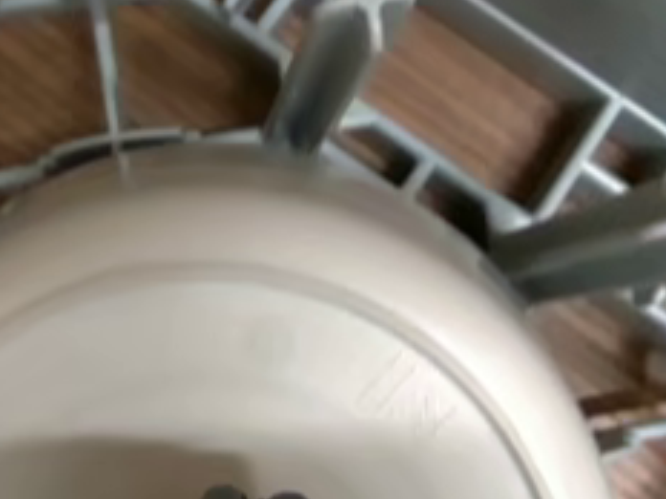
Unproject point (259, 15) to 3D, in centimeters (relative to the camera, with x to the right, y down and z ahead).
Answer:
(-1.6, -5.2, 20.4)

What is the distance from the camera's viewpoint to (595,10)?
183 mm

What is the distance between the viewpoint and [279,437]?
0.342 ft

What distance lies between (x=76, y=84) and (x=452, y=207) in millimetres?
87

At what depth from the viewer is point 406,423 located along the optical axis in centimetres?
10.4

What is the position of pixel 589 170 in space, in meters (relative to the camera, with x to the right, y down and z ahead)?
(0.055, -0.017, 0.204)

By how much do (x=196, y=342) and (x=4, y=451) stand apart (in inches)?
0.98

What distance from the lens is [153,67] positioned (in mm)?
207

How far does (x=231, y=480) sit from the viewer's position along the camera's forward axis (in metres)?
0.104

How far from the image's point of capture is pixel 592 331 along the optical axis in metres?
0.215

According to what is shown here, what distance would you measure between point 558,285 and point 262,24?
0.087 meters

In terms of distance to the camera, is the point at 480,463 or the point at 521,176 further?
the point at 521,176

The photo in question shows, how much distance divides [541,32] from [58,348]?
13.6 centimetres

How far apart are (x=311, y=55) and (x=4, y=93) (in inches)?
3.76

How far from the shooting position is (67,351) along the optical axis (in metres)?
0.102

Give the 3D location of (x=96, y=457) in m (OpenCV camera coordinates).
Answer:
(-0.026, 0.023, 0.103)

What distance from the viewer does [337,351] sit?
0.103 metres

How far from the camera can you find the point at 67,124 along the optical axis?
201 mm

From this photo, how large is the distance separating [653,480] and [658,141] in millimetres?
74
